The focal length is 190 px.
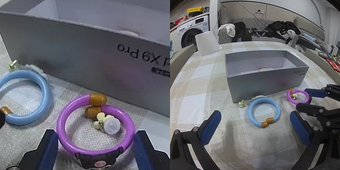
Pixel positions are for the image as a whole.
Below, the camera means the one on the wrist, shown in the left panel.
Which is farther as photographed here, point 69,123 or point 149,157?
point 69,123

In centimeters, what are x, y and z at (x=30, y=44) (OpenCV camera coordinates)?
(-4.8, -3.6, 16.0)

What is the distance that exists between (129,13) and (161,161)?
163 mm

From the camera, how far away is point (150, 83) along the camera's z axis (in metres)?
0.124

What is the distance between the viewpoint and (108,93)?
0.155 meters

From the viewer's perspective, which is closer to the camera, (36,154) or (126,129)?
(36,154)

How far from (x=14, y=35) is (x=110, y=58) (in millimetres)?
95

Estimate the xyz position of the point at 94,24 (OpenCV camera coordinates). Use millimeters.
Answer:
(12, -76, 228)

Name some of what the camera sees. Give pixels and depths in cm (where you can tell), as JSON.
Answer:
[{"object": "purple bracelet", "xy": [64, 115]}, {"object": "open grey box", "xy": [101, 56], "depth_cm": 13.0}]

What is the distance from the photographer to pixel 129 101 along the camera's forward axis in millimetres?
148

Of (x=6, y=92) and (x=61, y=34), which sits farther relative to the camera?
(x=6, y=92)

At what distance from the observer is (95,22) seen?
226mm

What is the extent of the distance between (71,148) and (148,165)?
0.154 ft

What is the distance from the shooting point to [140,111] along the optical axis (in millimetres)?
145

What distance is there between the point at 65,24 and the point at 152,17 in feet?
0.352

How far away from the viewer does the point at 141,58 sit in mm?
113

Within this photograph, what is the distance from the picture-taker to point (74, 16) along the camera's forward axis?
235 mm

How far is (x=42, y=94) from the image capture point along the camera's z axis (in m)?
0.166
